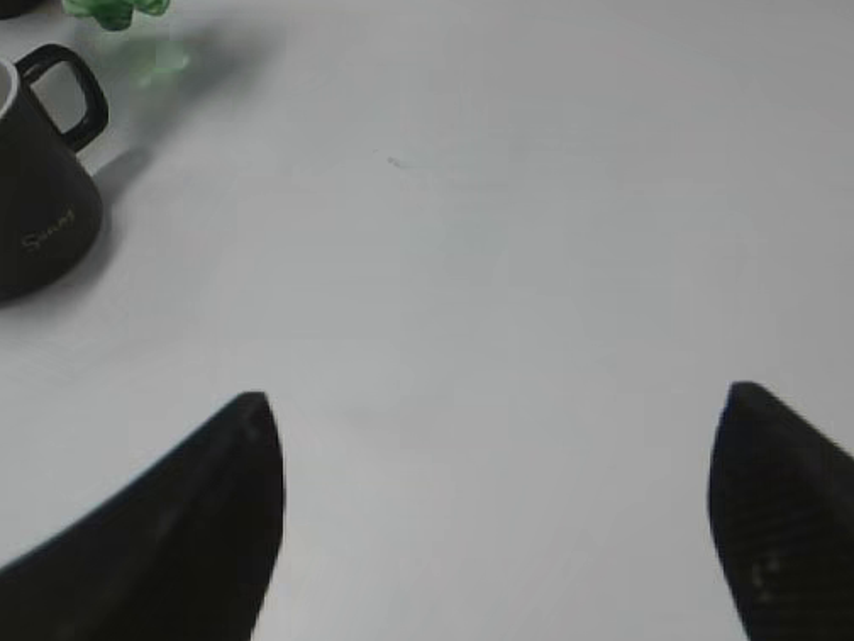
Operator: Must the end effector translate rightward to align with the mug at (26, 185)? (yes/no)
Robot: no
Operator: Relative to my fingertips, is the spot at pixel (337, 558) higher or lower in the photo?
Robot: lower
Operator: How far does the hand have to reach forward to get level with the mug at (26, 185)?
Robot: 25.8 cm
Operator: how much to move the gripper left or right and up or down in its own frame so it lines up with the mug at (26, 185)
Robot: left: 20.4 cm / down: 4.1 cm
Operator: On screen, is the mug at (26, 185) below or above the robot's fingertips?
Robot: above
